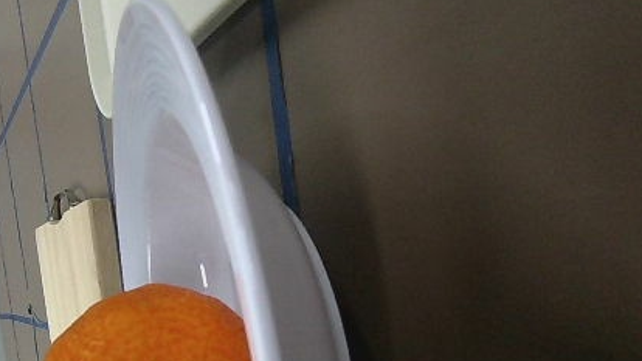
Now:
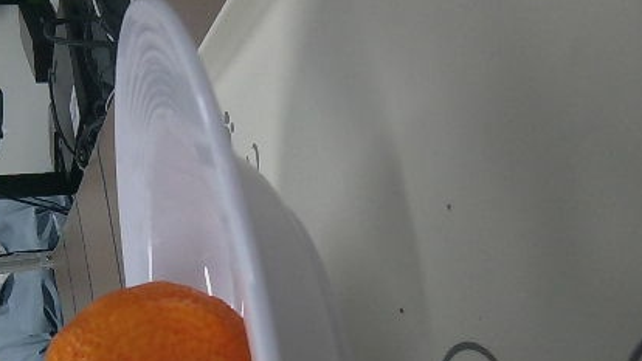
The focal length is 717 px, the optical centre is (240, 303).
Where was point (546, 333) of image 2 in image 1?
out of view
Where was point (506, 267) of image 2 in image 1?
out of view
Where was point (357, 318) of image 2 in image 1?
out of view
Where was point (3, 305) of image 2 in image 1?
out of view
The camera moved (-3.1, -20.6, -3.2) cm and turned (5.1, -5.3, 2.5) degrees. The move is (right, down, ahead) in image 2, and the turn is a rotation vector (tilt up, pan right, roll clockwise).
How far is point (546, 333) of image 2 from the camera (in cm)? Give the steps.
Same point in image 1: out of view, so can't triangulate
Depth ≈ 17.2 cm
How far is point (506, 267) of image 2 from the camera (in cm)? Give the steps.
Same point in image 1: out of view, so can't triangulate
Depth ≈ 18.2 cm
